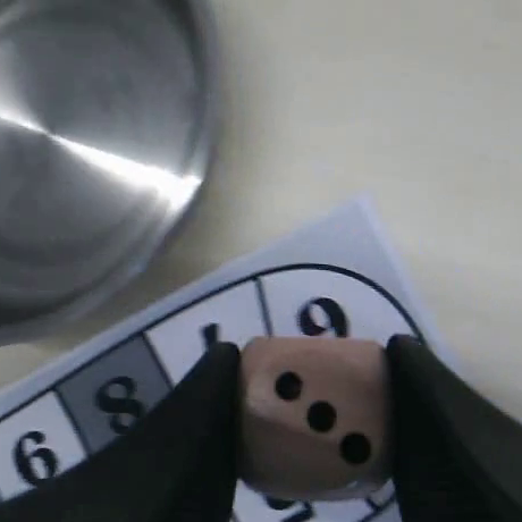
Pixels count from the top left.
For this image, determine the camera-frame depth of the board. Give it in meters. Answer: 0.235
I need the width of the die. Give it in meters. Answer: 0.028
